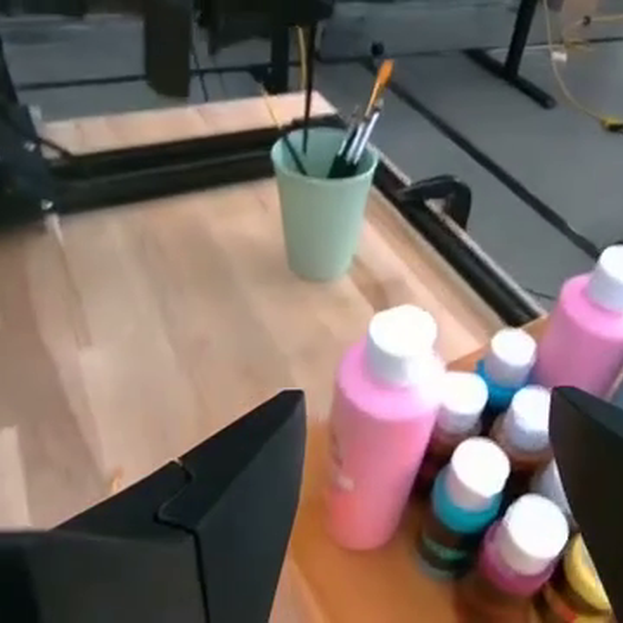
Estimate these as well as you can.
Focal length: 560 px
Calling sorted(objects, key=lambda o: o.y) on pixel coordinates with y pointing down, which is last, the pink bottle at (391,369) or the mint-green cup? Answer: The pink bottle.
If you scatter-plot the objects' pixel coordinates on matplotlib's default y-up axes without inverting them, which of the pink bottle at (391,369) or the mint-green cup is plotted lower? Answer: The mint-green cup.
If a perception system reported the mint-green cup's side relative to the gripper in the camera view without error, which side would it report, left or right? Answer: Left.
